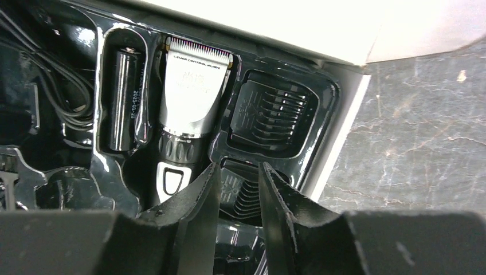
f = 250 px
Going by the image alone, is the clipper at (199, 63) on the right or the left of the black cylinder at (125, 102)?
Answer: right
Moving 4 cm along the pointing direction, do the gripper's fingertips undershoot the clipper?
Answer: Yes.
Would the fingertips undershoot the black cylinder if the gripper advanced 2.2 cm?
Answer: Yes.
